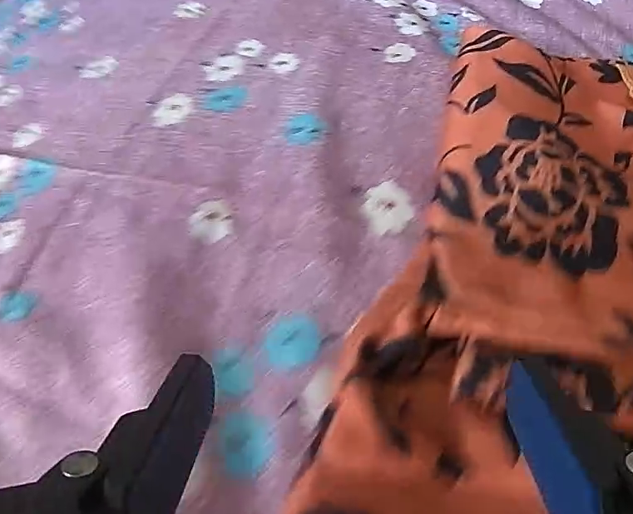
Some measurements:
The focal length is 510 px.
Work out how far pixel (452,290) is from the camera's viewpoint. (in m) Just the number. 0.169
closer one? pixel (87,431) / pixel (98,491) pixel (98,491)
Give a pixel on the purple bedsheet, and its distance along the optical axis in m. (126,155), 0.243m
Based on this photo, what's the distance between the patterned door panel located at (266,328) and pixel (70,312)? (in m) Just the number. No patterned door panel in this image.
